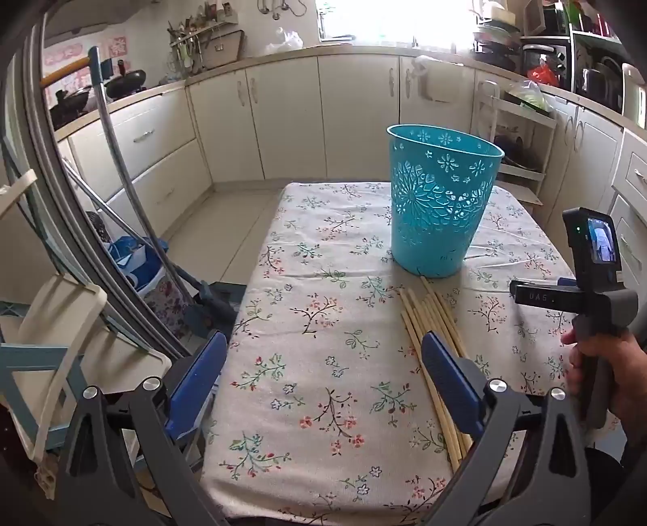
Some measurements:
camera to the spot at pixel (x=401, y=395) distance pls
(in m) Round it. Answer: Estimated at 0.19 metres.
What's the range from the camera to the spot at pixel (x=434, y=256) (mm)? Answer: 260 millimetres or so.
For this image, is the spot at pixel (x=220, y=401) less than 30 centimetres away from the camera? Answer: yes
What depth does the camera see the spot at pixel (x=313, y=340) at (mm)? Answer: 239 millimetres from the camera.
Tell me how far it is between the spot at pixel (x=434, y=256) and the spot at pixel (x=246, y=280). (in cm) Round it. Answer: That's roughly 79 centimetres.
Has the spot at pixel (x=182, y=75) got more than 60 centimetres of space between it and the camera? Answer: yes
